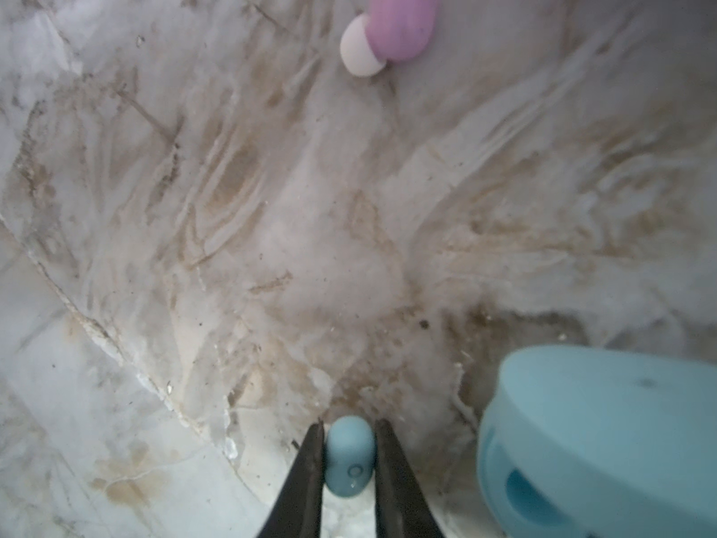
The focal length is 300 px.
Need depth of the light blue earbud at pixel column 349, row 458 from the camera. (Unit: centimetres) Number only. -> 8.4
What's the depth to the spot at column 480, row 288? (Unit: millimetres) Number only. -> 82
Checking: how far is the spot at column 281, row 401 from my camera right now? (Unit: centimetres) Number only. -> 10.9
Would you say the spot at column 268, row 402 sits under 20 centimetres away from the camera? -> yes
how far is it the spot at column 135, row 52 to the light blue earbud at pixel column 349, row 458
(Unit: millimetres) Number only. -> 149
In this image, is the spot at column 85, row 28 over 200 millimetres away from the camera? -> no
